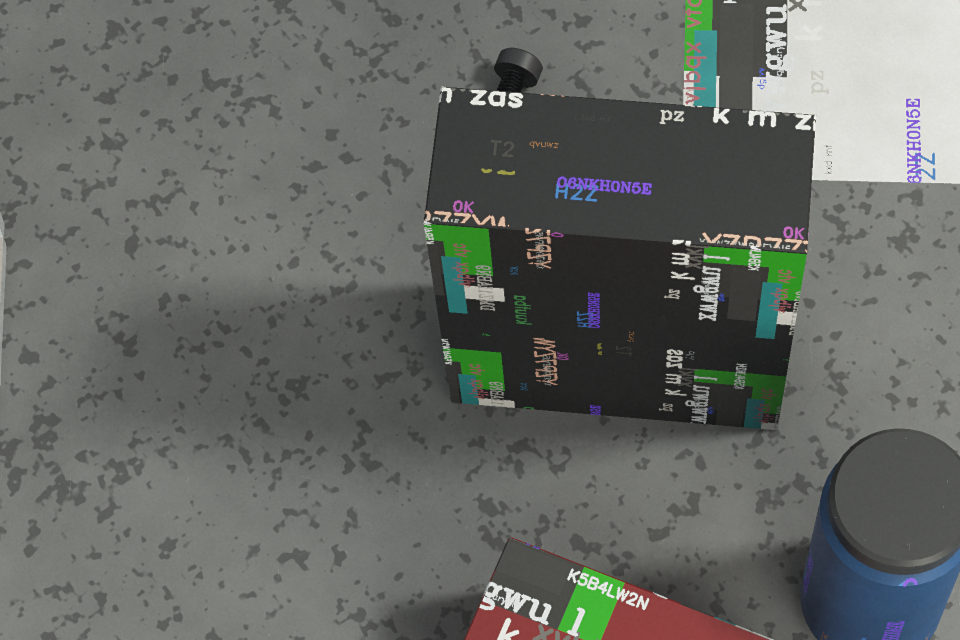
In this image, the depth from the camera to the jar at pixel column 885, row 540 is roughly 1.06 metres.
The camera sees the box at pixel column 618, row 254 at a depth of 1.07 metres.
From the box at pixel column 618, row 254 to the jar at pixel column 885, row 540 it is 0.16 metres.
